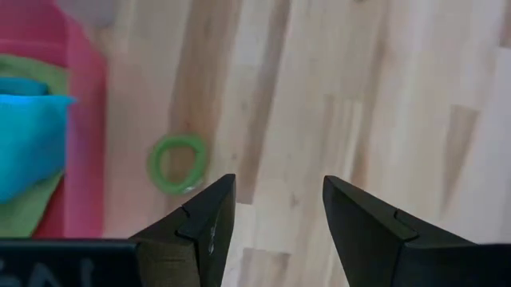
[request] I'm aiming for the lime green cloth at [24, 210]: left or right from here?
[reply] left
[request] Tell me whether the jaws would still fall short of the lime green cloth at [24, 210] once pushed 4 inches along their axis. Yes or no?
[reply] no
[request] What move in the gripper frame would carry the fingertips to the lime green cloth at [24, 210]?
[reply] 7.3 inches to the left, 2.2 inches down, 2.6 inches forward
